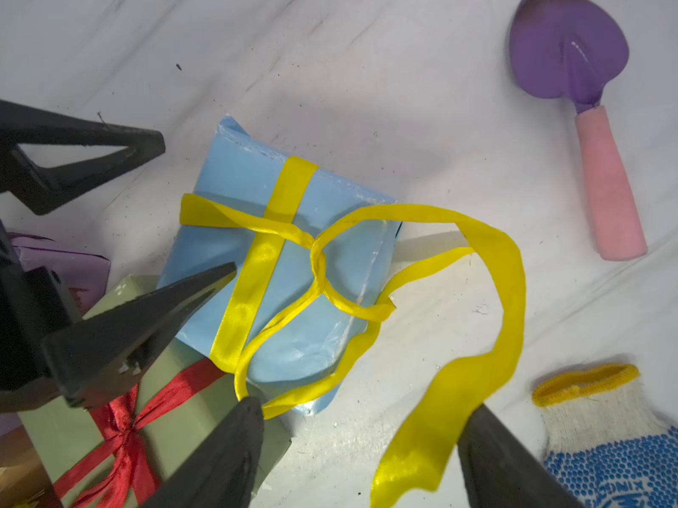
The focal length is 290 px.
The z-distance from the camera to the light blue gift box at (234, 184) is seven inches.
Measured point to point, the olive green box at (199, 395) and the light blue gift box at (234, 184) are five inches apart.
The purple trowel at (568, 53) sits eight inches from the camera.
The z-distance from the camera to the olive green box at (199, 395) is eight inches.
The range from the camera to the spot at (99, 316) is five inches.
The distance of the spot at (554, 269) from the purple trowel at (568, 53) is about six inches.
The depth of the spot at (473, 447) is three inches.
